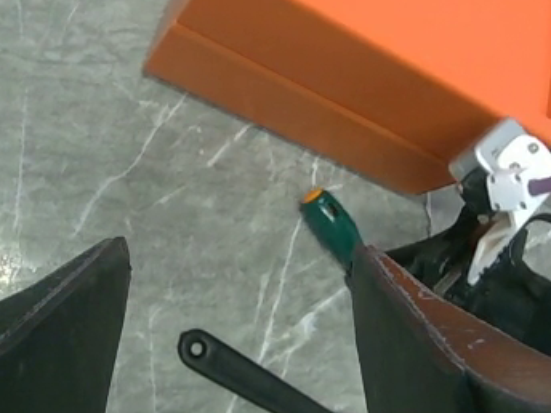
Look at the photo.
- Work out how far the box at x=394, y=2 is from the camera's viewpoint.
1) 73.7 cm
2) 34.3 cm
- 2
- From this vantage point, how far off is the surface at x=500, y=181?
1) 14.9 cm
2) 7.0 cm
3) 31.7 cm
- 3
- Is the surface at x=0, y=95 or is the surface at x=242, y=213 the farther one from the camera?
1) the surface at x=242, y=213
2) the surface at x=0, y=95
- 1
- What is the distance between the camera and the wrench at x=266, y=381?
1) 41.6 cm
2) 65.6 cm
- 1
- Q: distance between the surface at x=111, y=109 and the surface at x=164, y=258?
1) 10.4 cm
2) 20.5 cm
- 1
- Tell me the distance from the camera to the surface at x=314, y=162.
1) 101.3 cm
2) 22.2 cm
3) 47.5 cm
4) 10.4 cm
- 3
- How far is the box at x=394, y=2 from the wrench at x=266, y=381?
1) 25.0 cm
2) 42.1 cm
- 1
